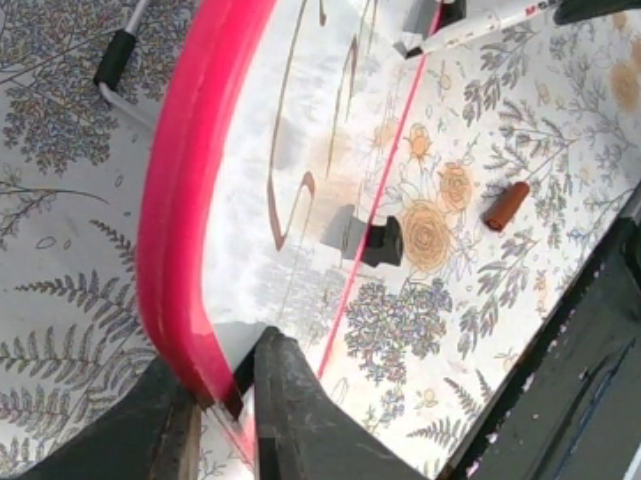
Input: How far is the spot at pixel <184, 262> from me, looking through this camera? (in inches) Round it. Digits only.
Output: 3
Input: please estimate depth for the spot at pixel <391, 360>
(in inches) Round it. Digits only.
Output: 17
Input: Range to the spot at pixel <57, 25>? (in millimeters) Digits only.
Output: 314
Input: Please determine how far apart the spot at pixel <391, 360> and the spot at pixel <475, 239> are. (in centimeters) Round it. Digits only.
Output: 10
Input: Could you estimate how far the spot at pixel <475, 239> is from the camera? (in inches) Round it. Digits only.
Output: 19
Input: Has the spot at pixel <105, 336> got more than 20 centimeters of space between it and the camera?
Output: yep
